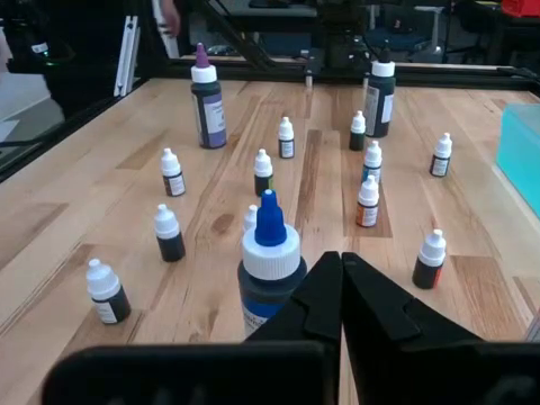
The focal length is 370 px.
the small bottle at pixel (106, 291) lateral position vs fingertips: Left: 14cm
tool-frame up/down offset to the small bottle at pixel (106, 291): Down: 8cm
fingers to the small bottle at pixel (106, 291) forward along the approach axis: 10cm
